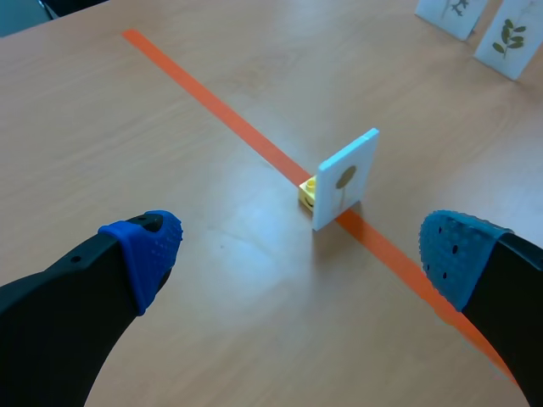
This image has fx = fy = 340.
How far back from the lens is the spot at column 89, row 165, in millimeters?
319

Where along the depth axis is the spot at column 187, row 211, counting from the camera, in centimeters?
29.3

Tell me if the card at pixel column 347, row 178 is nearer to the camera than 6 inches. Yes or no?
no

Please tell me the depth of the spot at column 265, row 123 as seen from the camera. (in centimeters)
34.6

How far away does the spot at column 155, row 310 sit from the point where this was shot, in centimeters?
24.9

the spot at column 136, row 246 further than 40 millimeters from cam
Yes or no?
yes

